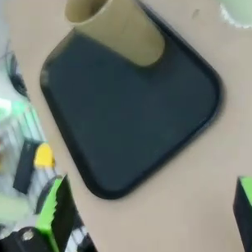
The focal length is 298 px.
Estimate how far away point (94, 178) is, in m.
0.457
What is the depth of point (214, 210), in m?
0.363
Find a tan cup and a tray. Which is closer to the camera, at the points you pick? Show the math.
Tan cup: at (121, 24), depth ≈ 36.7 cm
Tray: at (121, 120), depth ≈ 46.6 cm
Comparison: 36.7 < 46.6
Answer: tan cup
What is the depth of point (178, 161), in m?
0.407
